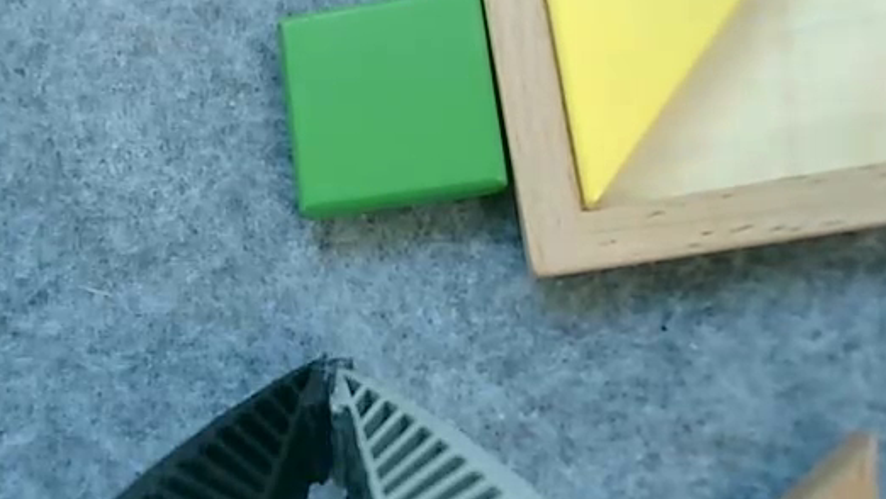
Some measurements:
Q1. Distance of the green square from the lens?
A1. 4.9 inches

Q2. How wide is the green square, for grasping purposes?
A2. 1.3 inches

